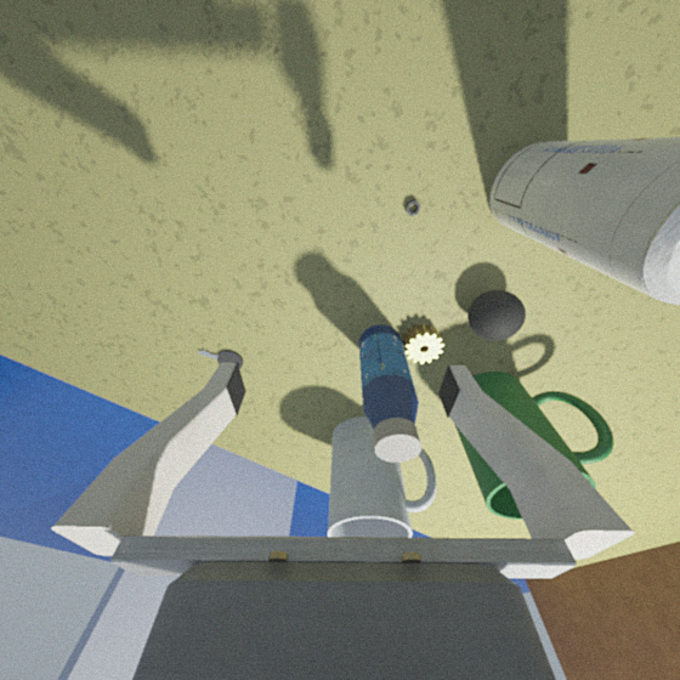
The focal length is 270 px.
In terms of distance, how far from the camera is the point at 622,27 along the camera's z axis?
0.152 metres

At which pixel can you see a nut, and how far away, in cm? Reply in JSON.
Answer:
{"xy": [415, 211], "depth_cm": 20.3}

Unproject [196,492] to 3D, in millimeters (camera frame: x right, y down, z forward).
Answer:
(-786, 833, 1498)

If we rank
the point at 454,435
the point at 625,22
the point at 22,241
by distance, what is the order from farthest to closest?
1. the point at 454,435
2. the point at 22,241
3. the point at 625,22

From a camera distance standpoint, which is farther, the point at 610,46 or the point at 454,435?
the point at 454,435

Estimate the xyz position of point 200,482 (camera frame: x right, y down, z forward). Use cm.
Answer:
(-78.3, 80.3, 154.4)

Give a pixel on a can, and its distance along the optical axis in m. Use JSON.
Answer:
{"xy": [600, 207], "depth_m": 0.111}

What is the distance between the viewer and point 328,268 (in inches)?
9.21

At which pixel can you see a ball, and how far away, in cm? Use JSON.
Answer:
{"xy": [497, 315], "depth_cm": 21.3}

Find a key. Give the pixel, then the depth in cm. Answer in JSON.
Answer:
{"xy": [225, 356], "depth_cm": 28.7}

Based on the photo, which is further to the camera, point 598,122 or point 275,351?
point 275,351

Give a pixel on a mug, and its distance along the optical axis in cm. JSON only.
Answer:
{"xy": [369, 486], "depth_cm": 27.1}

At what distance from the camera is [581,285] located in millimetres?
238

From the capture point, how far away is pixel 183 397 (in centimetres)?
32.8

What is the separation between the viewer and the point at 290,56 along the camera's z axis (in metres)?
0.161

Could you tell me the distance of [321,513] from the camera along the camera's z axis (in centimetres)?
229.0

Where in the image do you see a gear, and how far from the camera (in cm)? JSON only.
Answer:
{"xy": [421, 338], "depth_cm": 25.1}

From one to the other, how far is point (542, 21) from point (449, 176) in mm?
81

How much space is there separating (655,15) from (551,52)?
0.168 ft

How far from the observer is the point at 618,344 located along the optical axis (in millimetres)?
272

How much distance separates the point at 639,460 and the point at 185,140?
63.6cm

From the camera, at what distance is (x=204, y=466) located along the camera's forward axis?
160.9cm

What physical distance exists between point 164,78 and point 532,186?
0.227 m
